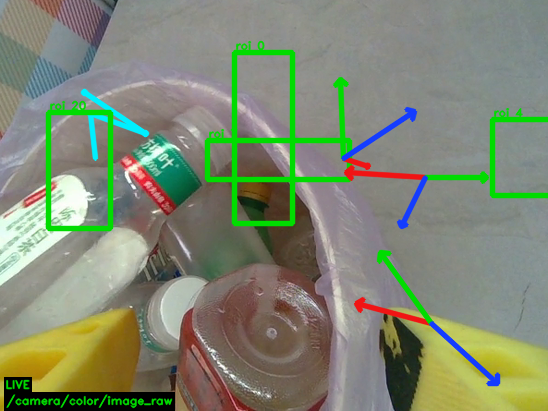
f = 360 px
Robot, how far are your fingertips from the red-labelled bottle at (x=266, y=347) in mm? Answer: approx 57 millimeters
